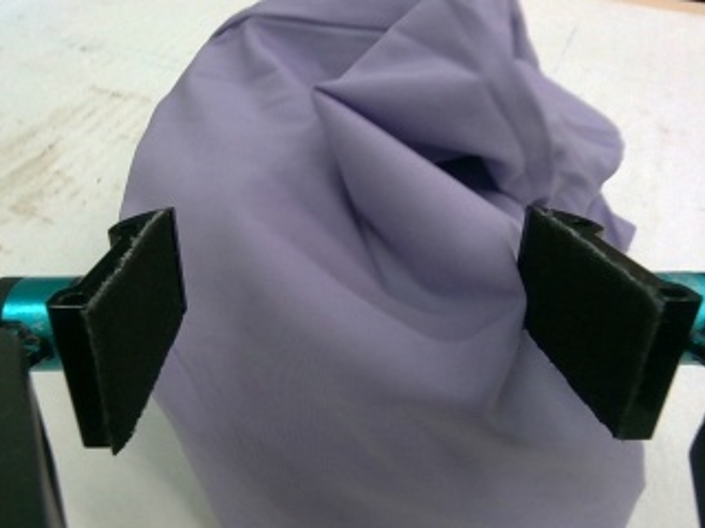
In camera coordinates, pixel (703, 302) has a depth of 86 mm.
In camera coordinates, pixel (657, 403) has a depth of 78 mm.
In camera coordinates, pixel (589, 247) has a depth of 86 mm.
